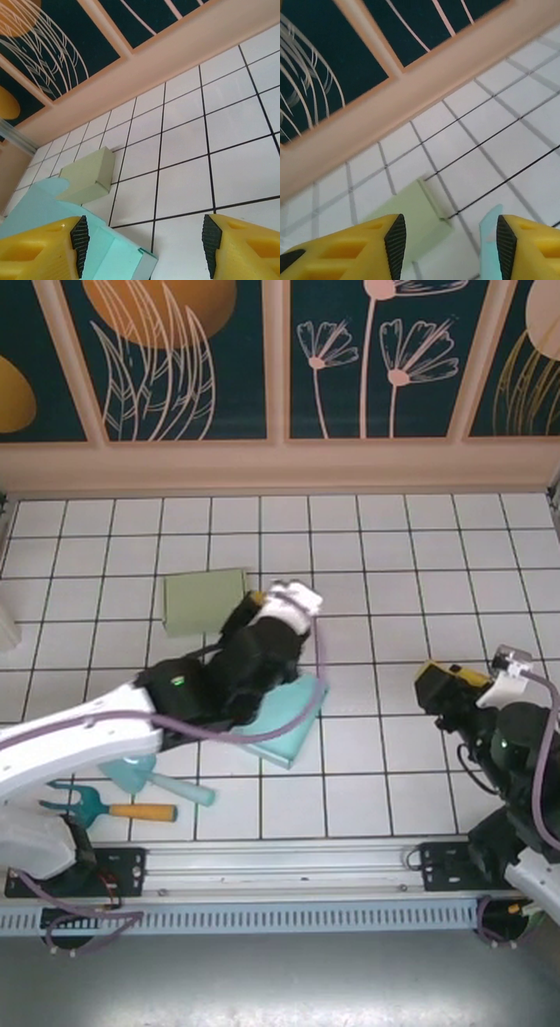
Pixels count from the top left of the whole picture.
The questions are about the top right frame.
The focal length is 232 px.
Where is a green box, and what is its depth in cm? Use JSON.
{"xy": [415, 217], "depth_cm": 37.3}
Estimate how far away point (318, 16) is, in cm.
43.7
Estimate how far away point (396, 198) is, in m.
0.413
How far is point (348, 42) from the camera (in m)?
0.482
